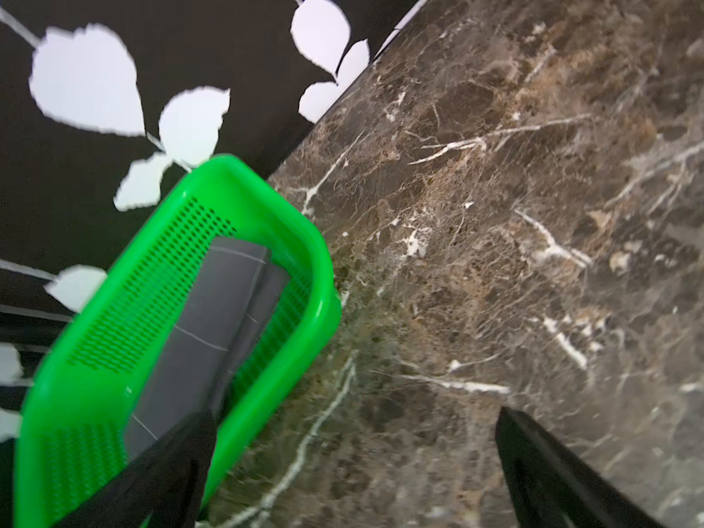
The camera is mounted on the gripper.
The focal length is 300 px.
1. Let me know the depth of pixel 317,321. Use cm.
24.9 cm
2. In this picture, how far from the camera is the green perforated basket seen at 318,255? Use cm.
25.4 cm
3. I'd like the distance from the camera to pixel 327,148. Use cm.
40.9 cm
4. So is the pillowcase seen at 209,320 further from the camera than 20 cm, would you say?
Yes
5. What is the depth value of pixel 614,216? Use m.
0.235 m
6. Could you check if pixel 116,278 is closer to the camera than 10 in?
No
